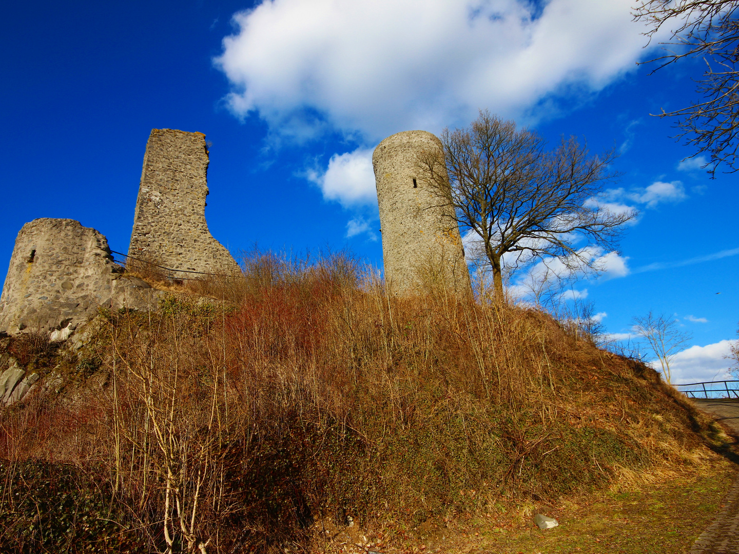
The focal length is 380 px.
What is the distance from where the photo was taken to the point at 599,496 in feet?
19.4

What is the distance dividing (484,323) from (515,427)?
2213 millimetres

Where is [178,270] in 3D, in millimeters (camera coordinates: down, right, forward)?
(-208, -6158, 12053)

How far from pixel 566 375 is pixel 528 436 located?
272 cm

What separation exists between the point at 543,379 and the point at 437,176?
25.1 feet

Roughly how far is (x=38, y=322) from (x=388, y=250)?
33.0 ft

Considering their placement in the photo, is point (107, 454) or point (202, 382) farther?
point (202, 382)

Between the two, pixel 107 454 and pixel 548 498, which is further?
pixel 548 498

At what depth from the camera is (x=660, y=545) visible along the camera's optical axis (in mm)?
4438

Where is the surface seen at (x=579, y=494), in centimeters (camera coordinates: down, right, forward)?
(332, 319, 593)

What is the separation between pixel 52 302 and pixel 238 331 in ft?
19.0

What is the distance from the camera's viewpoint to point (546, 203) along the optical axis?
1189cm

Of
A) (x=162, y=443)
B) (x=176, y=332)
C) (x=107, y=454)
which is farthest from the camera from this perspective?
(x=176, y=332)

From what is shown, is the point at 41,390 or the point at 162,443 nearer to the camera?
the point at 162,443

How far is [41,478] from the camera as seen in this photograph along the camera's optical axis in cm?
388

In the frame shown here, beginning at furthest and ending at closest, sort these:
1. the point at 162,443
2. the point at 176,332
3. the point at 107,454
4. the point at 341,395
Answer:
the point at 341,395 → the point at 176,332 → the point at 107,454 → the point at 162,443

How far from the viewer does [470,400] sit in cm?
697

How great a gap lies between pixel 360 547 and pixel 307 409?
6.57ft

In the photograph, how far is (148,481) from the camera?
13.1ft

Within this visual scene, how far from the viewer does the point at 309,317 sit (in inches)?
366

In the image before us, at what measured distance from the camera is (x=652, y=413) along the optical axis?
8070 millimetres

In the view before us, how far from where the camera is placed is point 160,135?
13386mm

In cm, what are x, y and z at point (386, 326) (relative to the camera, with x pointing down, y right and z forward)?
(116, 39, 894)
